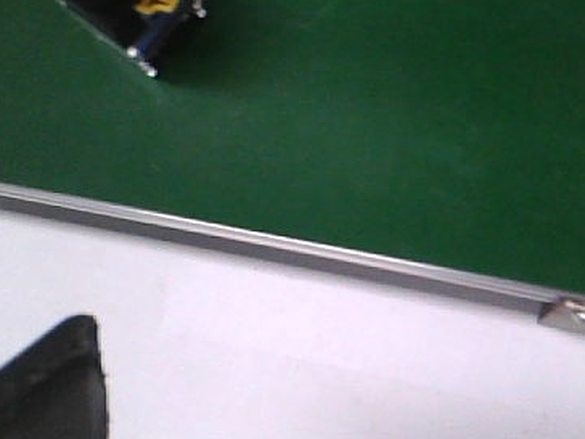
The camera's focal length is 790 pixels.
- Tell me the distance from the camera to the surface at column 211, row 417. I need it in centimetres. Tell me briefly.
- Maybe 31 cm.
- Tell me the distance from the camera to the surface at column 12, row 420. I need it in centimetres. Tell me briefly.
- Maybe 9 cm.
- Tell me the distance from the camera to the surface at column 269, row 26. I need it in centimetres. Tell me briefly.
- Maybe 27 cm.
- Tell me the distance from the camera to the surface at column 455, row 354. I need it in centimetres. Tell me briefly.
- Maybe 30 cm.
